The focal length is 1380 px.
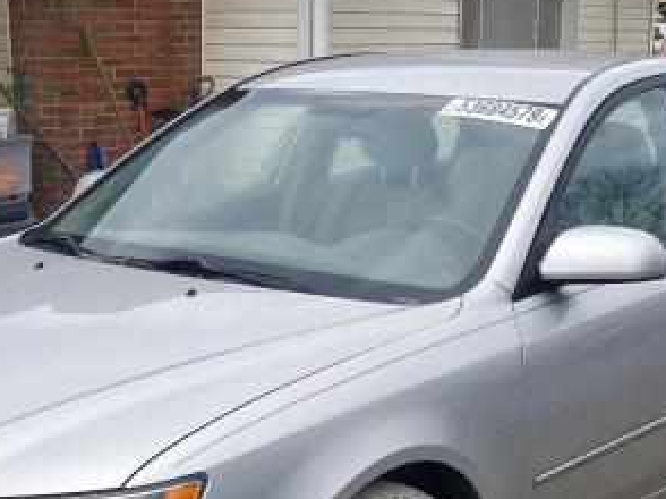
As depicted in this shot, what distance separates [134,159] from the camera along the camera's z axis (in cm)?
456

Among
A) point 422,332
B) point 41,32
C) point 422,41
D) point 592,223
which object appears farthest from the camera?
point 422,41

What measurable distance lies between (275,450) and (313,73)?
2.01m

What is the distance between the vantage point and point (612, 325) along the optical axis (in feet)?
12.4

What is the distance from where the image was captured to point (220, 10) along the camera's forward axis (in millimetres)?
10431

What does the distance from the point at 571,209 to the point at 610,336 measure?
0.36 m

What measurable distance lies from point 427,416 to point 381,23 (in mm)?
8004

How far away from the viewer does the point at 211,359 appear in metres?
3.06

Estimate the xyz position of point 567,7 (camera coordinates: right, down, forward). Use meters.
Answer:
(2.23, -2.28, 13.46)

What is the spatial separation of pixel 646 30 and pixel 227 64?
20.0 feet

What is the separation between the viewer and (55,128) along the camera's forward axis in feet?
31.0

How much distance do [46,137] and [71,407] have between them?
6806mm

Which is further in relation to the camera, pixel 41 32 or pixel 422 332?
pixel 41 32

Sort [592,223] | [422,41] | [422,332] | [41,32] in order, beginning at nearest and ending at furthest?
[422,332] → [592,223] → [41,32] → [422,41]

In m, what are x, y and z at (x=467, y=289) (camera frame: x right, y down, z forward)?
(0.34, 0.10, 3.49)

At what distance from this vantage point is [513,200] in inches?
146

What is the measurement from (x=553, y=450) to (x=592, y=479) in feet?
0.87

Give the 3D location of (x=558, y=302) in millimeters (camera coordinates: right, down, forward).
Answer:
(589, 140, 3637)

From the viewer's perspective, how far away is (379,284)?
140 inches

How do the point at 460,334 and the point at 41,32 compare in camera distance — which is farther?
the point at 41,32

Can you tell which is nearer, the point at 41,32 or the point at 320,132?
the point at 320,132

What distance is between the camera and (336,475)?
2.94 m

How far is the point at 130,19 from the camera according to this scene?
9.79 meters
